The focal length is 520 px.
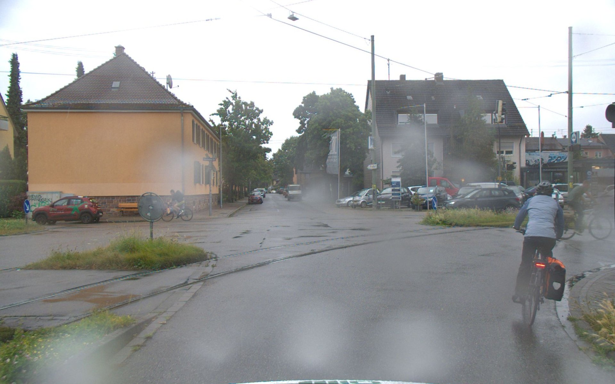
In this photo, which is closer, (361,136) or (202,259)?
(202,259)

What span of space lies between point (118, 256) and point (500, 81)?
195 feet

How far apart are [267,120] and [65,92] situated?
96.5 ft

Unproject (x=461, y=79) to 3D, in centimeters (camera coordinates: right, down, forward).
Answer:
(1786, -1245, 6193)

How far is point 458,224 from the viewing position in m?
21.4

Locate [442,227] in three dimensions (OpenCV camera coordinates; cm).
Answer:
(512, 144, 2036)

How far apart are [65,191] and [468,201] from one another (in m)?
25.0

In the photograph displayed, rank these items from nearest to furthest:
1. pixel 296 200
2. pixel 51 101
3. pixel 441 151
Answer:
pixel 51 101 → pixel 441 151 → pixel 296 200

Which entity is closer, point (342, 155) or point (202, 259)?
point (202, 259)

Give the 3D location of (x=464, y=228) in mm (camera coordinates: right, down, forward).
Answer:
(5629, 1405, 19104)

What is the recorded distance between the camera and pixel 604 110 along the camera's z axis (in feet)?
25.1

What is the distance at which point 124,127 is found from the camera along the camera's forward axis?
111ft

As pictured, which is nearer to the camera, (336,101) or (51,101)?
(51,101)

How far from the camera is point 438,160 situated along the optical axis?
2190 inches

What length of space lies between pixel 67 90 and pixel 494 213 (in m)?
28.1

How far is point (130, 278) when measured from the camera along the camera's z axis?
938cm

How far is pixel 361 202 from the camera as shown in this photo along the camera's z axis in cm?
4212

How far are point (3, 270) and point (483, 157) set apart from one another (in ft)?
158

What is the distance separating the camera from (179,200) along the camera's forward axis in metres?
28.7

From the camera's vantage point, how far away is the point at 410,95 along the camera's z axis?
59.8m

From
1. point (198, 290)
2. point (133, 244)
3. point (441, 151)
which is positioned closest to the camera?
point (198, 290)

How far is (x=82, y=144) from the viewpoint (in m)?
33.6

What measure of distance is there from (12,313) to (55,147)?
29764 mm
